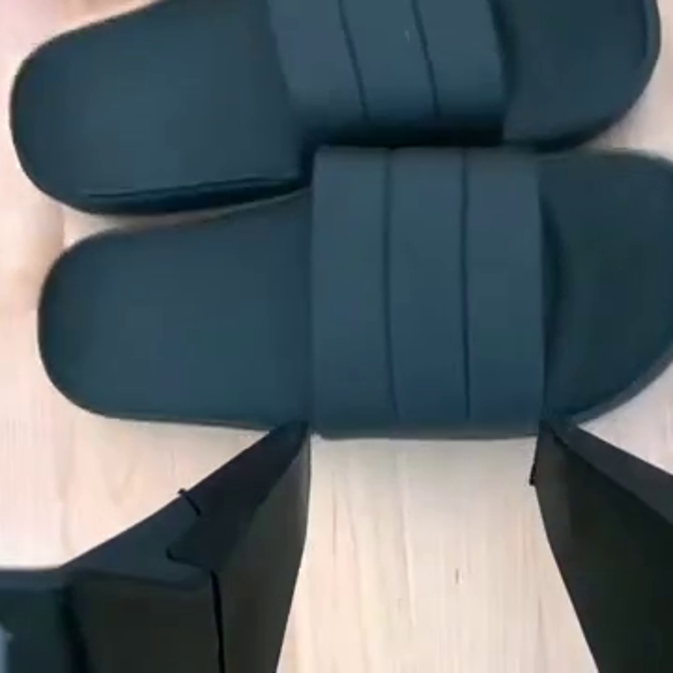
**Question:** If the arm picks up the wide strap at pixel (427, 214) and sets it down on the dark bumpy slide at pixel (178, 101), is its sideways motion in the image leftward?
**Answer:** yes

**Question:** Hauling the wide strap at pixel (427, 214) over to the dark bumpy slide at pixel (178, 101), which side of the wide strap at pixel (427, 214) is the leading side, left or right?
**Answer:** left

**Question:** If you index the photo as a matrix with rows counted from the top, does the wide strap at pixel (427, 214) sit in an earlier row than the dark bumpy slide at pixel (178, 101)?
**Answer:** no

